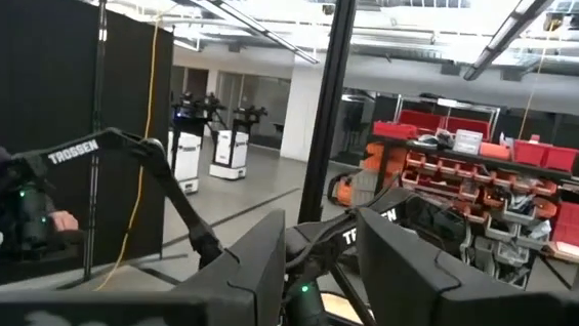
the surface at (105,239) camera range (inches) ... 87
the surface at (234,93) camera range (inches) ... 208
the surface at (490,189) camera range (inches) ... 79
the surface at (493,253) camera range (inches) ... 78
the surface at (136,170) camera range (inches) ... 89
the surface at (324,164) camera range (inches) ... 28
